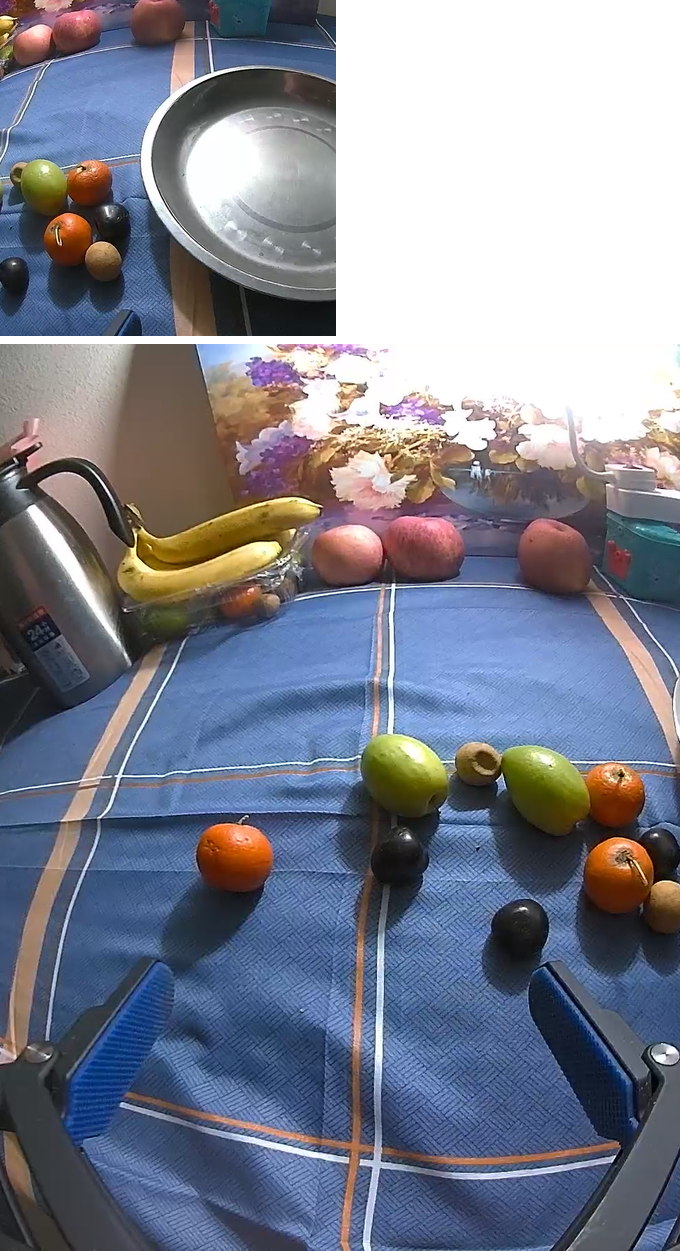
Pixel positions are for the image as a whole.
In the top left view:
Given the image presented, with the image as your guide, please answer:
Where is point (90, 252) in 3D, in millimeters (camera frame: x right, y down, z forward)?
(-52, 52, 180)

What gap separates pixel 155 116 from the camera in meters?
0.235

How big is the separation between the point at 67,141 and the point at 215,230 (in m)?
0.172

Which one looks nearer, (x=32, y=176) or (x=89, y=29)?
(x=32, y=176)

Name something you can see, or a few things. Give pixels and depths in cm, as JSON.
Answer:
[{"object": "empty steel dish", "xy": [284, 180], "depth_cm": 21.9}]

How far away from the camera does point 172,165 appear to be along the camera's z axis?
22.6cm

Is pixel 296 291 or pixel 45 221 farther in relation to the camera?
pixel 45 221

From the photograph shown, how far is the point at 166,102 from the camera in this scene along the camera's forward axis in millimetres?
245

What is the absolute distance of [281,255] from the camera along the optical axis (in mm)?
178

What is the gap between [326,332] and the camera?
0.454 ft

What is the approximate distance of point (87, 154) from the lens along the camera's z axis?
261 millimetres

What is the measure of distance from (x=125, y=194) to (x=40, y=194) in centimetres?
6.8

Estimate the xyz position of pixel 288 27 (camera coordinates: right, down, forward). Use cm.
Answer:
(17.7, -24.3, 41.3)

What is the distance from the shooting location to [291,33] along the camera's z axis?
1.296 feet

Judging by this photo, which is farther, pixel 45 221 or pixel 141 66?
pixel 141 66

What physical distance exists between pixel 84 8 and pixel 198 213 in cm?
41.5

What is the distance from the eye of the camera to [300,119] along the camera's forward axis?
0.262 metres

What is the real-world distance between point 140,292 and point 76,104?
0.222 m
